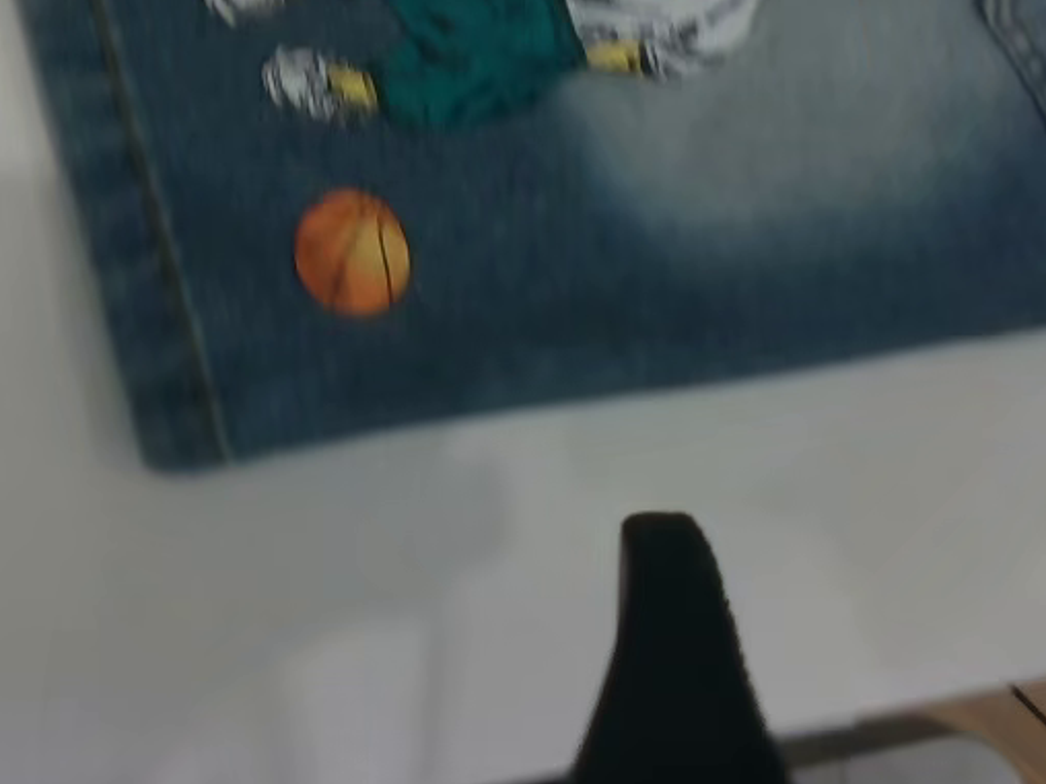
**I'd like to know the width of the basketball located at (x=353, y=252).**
Roughly 2.4cm

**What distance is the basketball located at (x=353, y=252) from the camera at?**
Roughly 26.8cm

